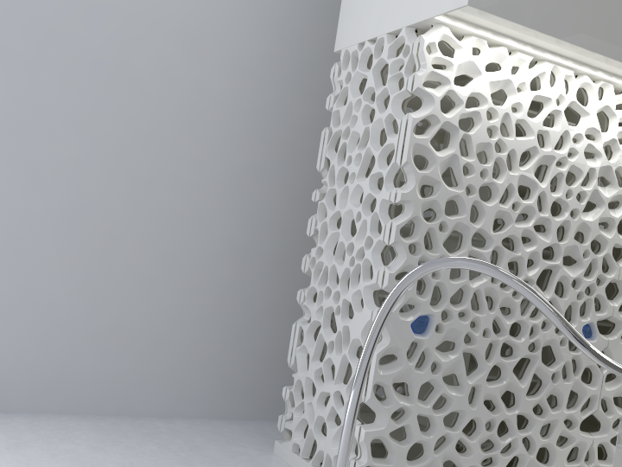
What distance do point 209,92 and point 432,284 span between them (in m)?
2.78

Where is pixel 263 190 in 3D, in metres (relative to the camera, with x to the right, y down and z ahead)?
(-0.41, -0.38, 6.82)

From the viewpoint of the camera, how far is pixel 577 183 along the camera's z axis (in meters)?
5.44

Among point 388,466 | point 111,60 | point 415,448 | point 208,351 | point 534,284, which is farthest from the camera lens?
point 208,351

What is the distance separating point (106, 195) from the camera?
6.23 metres

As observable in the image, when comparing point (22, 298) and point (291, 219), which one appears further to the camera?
point (291, 219)

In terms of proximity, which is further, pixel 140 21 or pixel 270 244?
pixel 270 244

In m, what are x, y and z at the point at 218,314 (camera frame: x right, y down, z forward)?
(-0.81, 0.70, 6.68)

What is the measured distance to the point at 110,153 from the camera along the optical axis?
6.23 metres

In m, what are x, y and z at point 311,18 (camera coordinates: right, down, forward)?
(0.01, -1.92, 6.96)

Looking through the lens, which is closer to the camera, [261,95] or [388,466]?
[388,466]

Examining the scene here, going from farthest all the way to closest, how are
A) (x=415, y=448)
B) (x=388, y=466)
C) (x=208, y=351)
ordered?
1. (x=208, y=351)
2. (x=415, y=448)
3. (x=388, y=466)

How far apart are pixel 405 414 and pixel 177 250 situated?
2.57 metres

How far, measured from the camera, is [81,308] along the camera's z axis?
6.18m

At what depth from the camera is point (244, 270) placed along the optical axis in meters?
6.77

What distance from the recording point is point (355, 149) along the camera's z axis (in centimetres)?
539

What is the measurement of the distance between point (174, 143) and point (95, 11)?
117 centimetres

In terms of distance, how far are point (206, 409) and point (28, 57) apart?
319 cm

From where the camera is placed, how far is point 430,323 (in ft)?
16.2

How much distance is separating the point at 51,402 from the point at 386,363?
113 inches

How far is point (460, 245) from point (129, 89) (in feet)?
9.78

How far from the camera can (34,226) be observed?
600 cm

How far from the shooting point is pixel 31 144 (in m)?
5.97
